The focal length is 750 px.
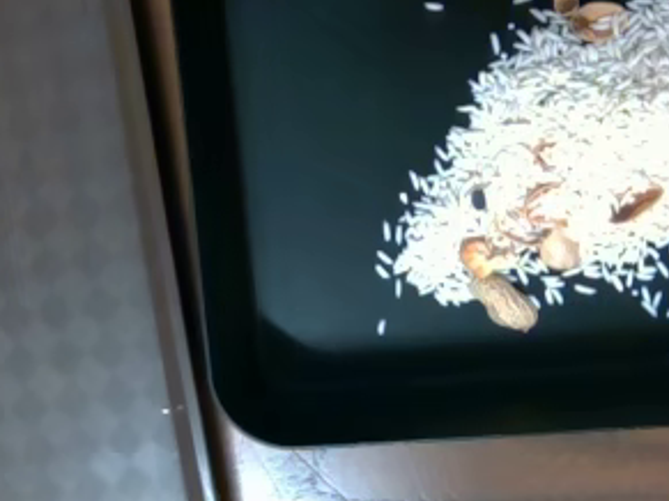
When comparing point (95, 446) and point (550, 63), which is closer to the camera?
point (550, 63)

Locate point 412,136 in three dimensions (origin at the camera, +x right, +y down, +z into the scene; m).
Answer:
(0.027, -0.040, 0.265)

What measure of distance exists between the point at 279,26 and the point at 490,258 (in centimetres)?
11.1

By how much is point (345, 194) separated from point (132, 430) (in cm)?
12.1

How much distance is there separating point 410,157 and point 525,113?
4.1 centimetres

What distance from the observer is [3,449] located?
0.28 m

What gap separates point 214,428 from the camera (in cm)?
27.9

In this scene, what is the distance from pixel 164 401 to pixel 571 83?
0.18m

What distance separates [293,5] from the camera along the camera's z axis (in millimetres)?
265

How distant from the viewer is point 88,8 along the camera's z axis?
268 mm

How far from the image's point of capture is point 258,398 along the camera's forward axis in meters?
0.27

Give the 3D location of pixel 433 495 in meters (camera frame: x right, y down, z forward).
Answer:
(0.036, 0.091, 0.277)

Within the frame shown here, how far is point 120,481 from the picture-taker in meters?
0.28

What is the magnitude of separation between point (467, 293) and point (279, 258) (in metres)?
0.07

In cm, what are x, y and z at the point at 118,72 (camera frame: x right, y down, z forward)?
(-7.9, -6.5, 26.9)

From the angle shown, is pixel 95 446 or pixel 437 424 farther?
pixel 95 446

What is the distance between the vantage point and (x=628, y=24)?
0.842ft

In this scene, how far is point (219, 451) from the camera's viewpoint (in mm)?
279

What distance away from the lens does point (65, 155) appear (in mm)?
273

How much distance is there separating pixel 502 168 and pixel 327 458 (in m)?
0.12
